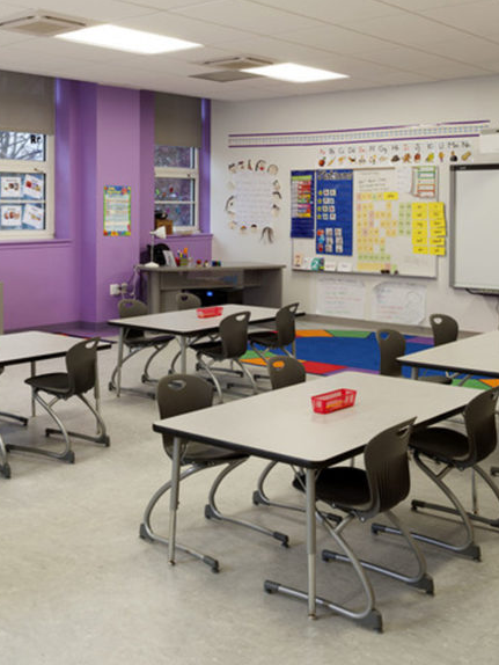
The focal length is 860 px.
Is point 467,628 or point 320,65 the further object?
point 320,65

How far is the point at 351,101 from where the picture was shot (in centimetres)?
1007

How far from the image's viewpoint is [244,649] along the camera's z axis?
2966mm

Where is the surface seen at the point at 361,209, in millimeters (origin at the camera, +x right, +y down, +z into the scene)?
(1326, -1456, 10134)

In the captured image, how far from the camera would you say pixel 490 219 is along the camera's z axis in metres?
9.02

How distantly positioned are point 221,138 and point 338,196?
6.83 ft

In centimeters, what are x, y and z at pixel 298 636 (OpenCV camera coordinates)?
(17, 108, 306)

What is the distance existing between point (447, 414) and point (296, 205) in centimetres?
721

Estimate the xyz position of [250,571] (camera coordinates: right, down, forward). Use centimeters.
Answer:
(0, 101, 362)

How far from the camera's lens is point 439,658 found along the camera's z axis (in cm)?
291

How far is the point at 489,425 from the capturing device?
154 inches

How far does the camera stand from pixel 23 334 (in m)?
5.99

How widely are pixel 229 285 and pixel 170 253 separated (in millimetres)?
845

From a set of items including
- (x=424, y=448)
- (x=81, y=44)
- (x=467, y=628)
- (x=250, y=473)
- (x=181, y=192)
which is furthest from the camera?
(x=181, y=192)

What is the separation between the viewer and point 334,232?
10.4 metres

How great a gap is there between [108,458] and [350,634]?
8.06 feet

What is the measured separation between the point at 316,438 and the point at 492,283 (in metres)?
6.27

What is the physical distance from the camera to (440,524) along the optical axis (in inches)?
164

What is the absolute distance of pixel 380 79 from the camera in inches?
359

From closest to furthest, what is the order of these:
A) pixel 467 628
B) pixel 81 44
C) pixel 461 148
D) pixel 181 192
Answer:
1. pixel 467 628
2. pixel 81 44
3. pixel 461 148
4. pixel 181 192

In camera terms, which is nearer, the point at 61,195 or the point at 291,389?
the point at 291,389

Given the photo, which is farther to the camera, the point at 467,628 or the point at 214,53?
the point at 214,53

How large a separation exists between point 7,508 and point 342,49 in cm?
488
